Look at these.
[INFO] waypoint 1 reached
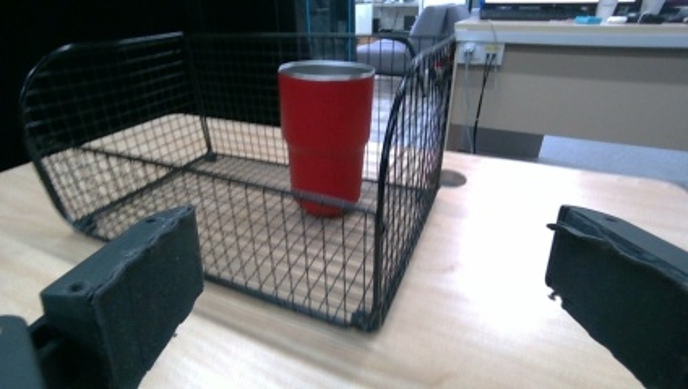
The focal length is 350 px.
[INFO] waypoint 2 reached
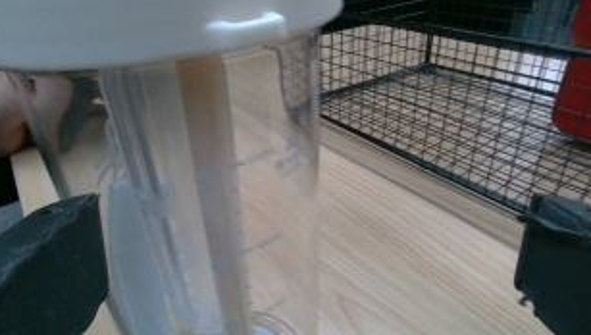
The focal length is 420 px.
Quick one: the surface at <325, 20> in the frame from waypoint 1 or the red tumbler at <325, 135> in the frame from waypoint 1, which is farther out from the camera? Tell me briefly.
The surface at <325, 20> in the frame from waypoint 1 is further away.

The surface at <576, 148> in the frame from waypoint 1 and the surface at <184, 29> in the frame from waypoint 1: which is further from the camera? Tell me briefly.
I'd go with the surface at <576, 148> in the frame from waypoint 1.

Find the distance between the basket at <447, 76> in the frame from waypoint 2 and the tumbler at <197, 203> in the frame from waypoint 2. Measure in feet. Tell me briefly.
I get 1.5ft.

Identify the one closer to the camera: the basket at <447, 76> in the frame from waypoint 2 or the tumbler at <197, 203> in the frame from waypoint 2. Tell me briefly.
The tumbler is the nearer one.

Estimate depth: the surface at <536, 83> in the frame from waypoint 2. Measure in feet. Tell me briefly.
Around 1.5ft.

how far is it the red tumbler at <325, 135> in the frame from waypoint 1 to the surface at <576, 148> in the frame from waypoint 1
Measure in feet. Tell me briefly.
They're about 7.8ft apart.

